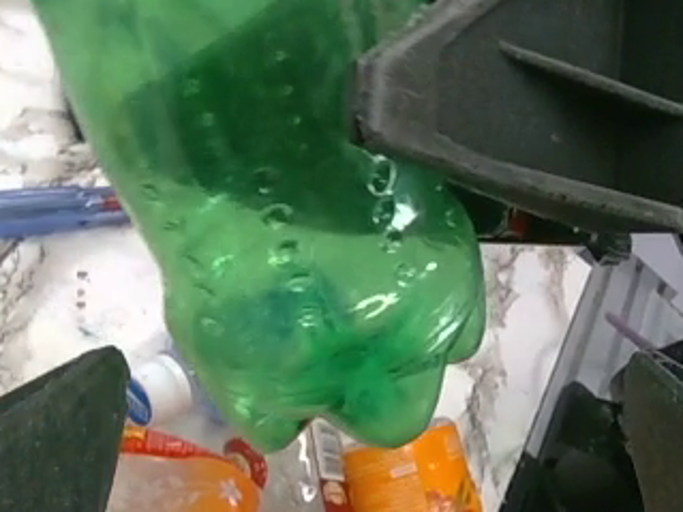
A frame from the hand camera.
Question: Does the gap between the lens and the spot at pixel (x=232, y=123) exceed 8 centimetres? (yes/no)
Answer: yes

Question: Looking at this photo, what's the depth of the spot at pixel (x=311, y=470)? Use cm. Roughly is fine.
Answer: ~40 centimetres

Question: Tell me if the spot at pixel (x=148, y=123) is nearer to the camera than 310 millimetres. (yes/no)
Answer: yes

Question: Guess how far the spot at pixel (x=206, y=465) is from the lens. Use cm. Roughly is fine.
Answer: ~35 centimetres

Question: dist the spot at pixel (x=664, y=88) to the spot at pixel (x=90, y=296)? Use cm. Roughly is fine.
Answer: ~35 centimetres

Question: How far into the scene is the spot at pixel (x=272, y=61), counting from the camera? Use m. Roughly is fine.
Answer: ~0.12 metres

